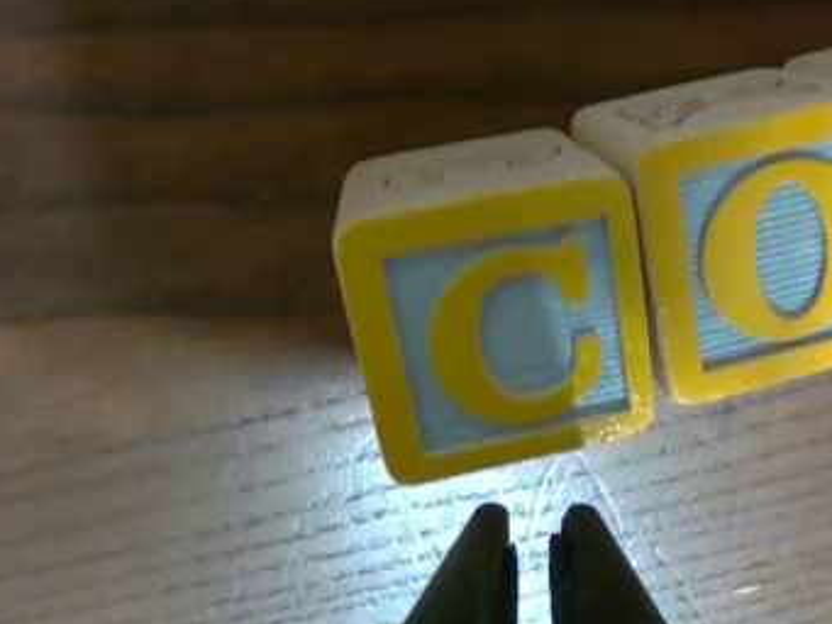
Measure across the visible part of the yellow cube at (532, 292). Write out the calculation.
Actual size ≈ 2.9 cm
Opposite edges: (352, 329), (639, 271)
Apparent size = sqrt((639 - 352)^2 + (329 - 271)^2) = 293 px
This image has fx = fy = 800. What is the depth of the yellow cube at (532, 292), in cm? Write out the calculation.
Depth = focal length * actual size / apparent size = 800 * 2.9 / 293 = 7.9 cm
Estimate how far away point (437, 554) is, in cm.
12.3
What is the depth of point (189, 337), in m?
0.10
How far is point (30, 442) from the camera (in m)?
0.11
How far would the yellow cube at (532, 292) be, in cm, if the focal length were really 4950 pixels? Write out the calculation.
Depth = focal length * actual size / apparent size = 4950 * 2.9 / 293 = 49.0 cm
